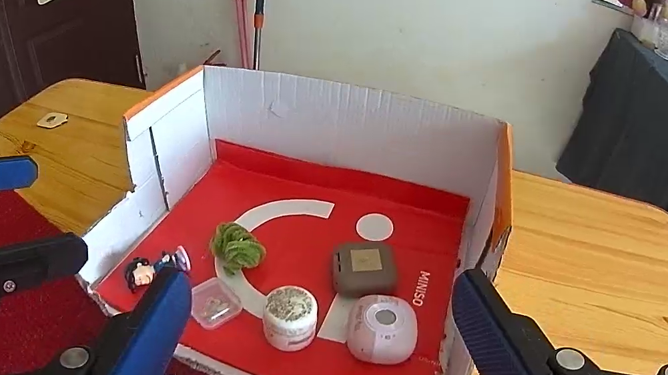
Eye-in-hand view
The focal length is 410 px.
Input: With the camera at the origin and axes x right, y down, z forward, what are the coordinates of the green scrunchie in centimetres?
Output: (-5.8, 6.1, 29.6)
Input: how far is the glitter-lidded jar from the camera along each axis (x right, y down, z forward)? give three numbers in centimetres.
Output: (-1.7, 9.4, 24.3)
